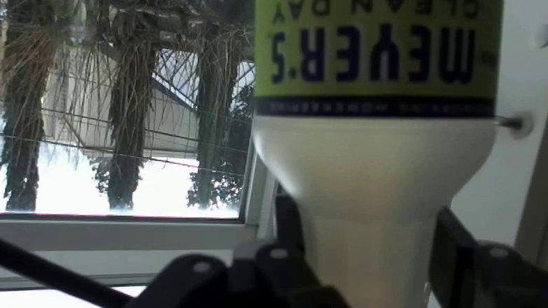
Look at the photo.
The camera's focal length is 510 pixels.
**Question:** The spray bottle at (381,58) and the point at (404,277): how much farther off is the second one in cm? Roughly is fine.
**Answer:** 2 centimetres.

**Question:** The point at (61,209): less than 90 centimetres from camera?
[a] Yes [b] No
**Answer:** a

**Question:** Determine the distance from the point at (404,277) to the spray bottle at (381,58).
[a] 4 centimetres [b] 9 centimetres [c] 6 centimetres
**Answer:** c

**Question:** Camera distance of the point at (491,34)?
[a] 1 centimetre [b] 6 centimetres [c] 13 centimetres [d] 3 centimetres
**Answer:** c

